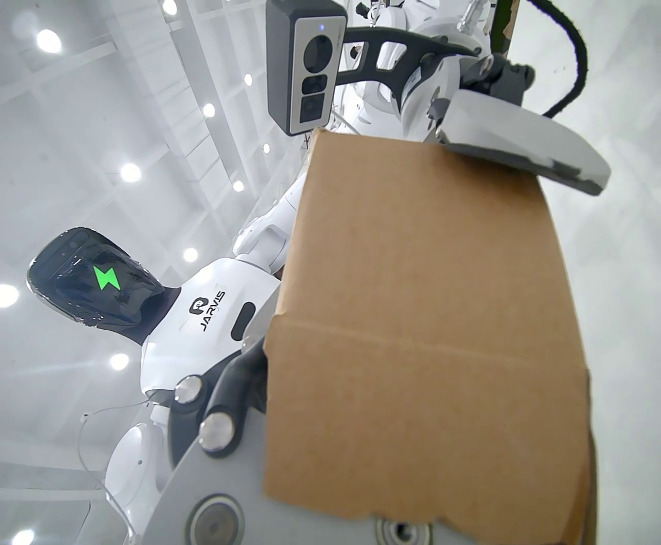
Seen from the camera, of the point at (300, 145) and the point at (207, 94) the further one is the point at (300, 145).
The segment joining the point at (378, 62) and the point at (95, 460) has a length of 5358 mm.
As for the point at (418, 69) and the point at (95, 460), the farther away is the point at (95, 460).
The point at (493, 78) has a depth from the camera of 97 mm.
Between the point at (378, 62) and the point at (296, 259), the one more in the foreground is the point at (296, 259).
